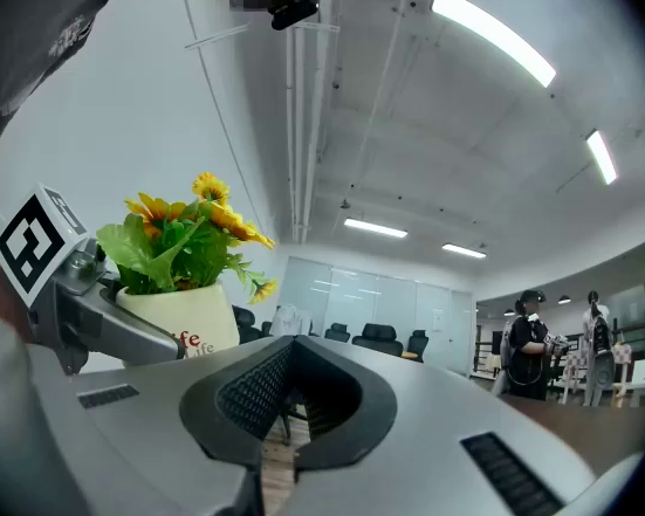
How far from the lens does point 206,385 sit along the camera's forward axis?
50mm

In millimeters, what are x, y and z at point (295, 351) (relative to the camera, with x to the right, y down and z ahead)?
(-15, 57, 100)

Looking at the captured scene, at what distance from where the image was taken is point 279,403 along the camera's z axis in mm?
85

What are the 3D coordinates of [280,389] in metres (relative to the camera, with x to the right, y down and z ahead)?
(-0.022, 0.075, 0.087)

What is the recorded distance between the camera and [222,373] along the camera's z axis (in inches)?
2.33

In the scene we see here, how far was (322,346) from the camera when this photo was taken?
96 mm

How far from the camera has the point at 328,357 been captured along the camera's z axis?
0.084 m

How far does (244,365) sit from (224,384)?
16mm

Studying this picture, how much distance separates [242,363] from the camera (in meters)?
0.070

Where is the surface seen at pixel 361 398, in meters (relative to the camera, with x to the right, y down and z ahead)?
(0.015, 0.052, 0.056)

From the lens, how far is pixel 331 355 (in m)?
0.087

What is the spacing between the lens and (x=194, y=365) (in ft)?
0.194

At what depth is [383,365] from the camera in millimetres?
76
